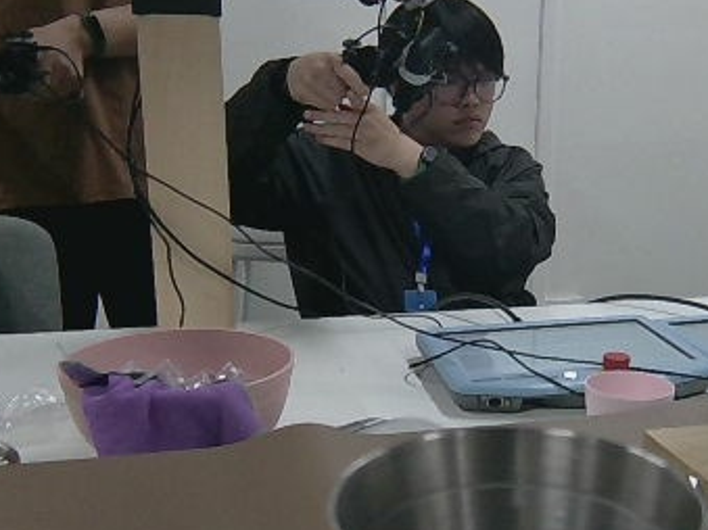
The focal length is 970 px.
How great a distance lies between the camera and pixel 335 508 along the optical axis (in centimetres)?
11.8

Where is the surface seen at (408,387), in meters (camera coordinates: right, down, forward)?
(0.054, 0.122, 0.964)

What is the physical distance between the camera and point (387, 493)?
13.0cm

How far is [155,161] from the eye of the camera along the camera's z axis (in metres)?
1.062

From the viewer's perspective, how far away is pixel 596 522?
0.133 meters

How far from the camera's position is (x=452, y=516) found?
0.136 m

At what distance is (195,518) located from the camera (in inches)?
18.71

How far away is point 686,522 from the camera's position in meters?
0.121

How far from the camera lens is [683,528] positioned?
12.1 centimetres

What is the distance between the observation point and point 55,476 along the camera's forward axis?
1.722 ft
